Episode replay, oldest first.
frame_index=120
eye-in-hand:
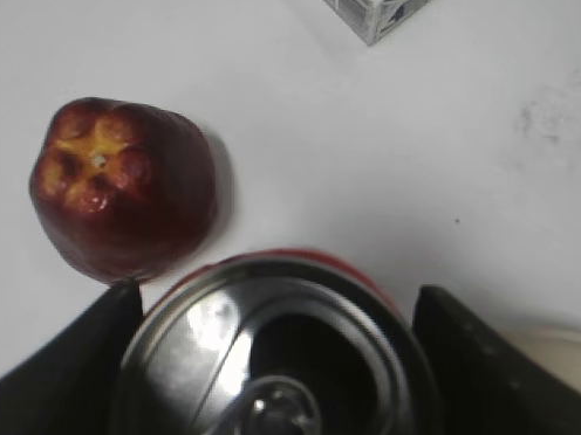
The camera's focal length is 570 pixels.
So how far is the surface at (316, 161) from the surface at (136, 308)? 18.0 centimetres.
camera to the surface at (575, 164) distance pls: 28.3 centimetres.
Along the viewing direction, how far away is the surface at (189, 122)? 26.0 centimetres.
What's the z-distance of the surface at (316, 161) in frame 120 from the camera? 28.0 centimetres.
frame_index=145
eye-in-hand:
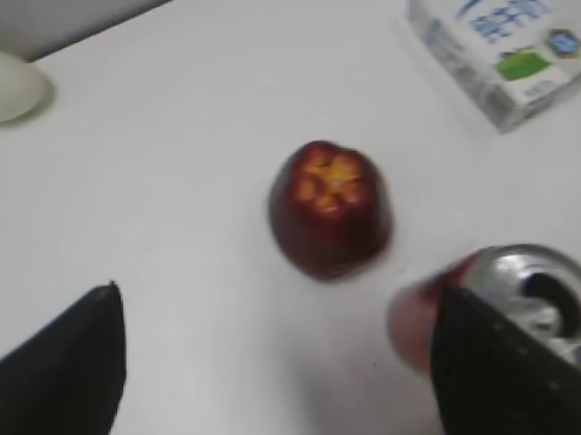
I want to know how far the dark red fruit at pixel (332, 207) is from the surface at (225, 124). 10.9 centimetres.
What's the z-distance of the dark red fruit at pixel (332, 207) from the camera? 29.4 centimetres.
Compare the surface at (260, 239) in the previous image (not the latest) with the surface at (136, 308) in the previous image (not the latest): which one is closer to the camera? The surface at (136, 308) in the previous image (not the latest).
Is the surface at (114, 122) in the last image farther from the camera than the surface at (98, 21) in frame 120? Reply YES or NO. YES.
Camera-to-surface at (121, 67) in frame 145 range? 37.3 centimetres.
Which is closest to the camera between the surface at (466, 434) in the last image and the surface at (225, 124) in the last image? The surface at (466, 434) in the last image.
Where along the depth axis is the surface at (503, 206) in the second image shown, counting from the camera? 36.8 centimetres.
